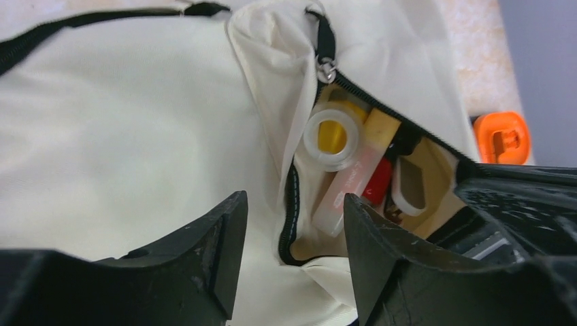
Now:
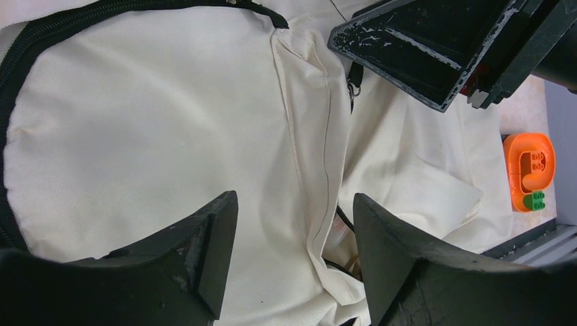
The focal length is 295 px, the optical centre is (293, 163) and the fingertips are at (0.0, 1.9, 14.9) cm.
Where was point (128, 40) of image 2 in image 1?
[74, 61]
